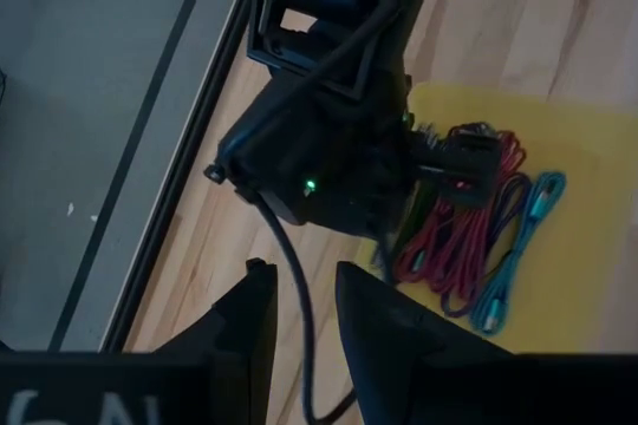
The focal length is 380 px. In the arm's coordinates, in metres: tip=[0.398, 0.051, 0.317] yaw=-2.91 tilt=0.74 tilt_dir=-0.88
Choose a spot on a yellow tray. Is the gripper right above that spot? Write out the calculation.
Yellow tray: at (585, 141)
Going straight down, the gripper lands at: (406, 320)
Offset right in the picture: about 0.182 m
Offset up in the picture: about 0.163 m
Picture right, in the arm's axes = (cos(yaw), sin(yaw)) = (cos(-2.91), sin(-2.91)) = (-0.973, -0.230)
Picture up, in the arm's axes = (-sin(yaw), cos(yaw)) = (0.230, -0.973)
Move = offset right * picture right + offset up * picture up = 0.182 * (-0.973, -0.230) + 0.163 * (0.230, -0.973) = (-0.140, -0.200) m
New position = tip + move = (0.398, 0.051) + (-0.140, -0.200) = (0.258, -0.149) m
Length of the move = sqrt((-0.140)^2 + (-0.200)^2) = 0.244 m
Lined up (within 0.02 m)? 0.244 >= 0.02, so no
